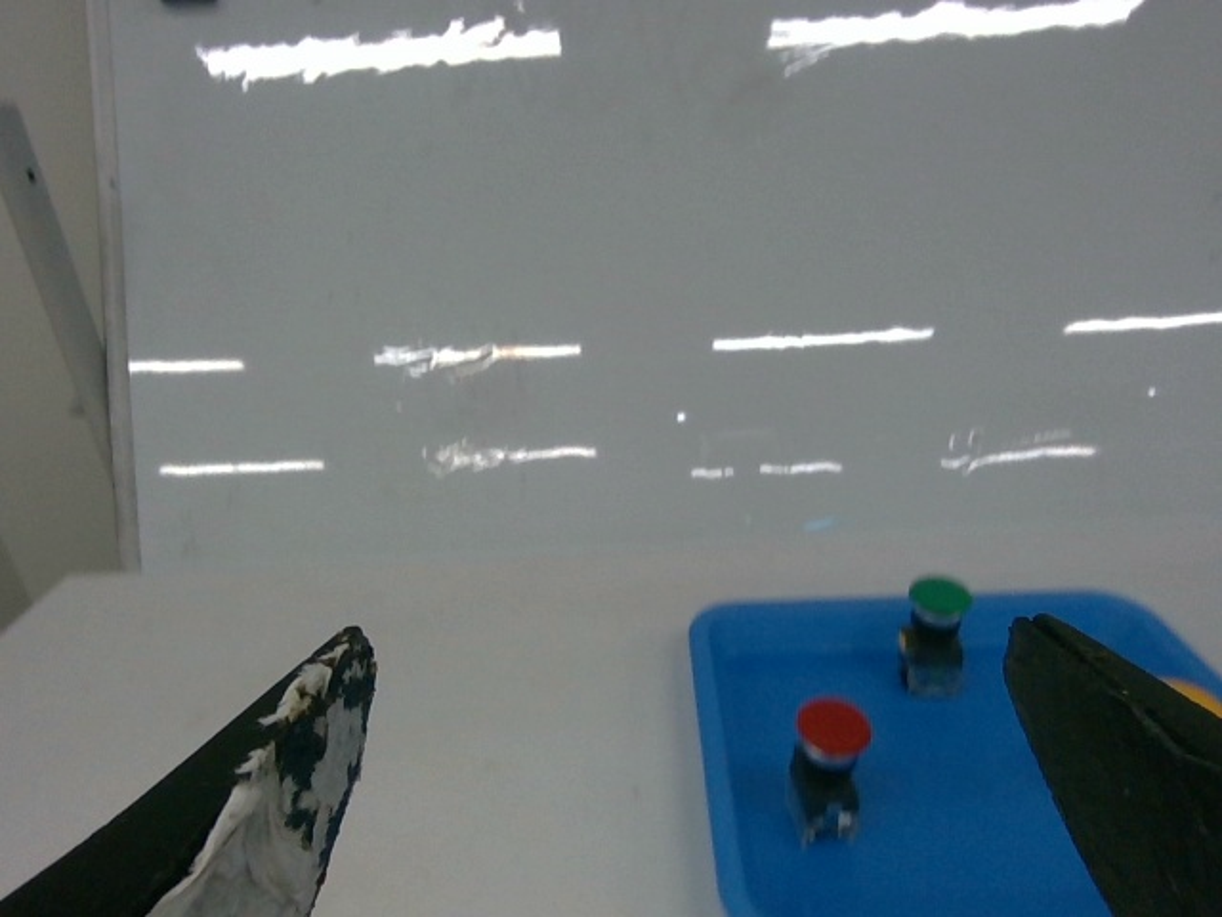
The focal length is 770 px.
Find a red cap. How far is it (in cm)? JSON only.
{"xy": [833, 726], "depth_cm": 39.2}
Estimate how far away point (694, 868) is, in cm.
40.8
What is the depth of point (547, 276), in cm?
70.3
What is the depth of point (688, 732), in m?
0.496
